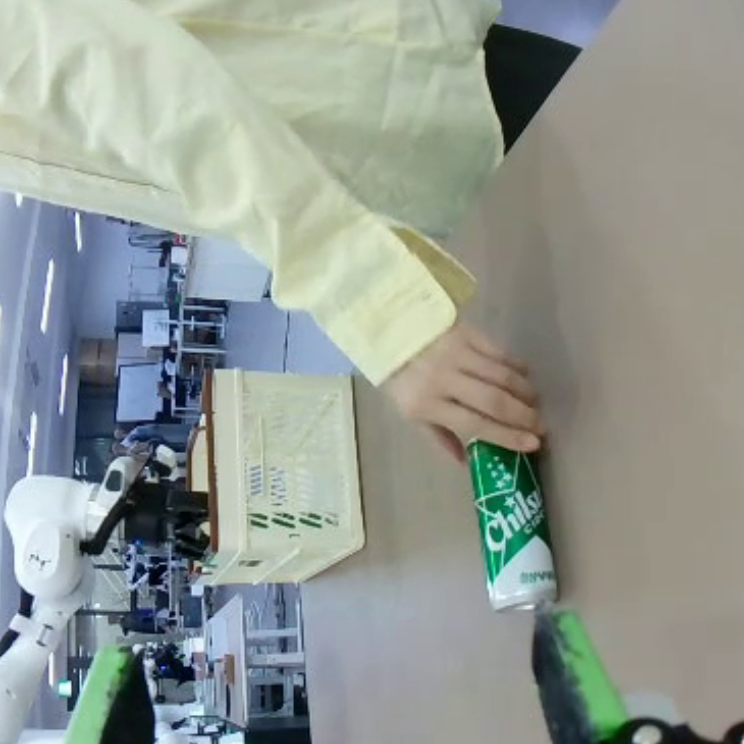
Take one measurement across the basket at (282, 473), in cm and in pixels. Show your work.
Actual span ≈ 19.6 cm
Edges: (215, 476), (359, 476)
Span in pixels = 359 - 215 = 144 px
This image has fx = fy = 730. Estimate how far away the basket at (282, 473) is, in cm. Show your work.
Depth = focal length × actual span / span in pixels = 730 × 19.6 / 144 = 99.4 cm
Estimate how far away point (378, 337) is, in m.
0.532
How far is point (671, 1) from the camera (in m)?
0.387
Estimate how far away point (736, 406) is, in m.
0.362
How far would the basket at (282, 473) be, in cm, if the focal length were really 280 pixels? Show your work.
Depth = focal length × actual span / span in pixels = 280 × 19.6 / 144 = 38.1 cm
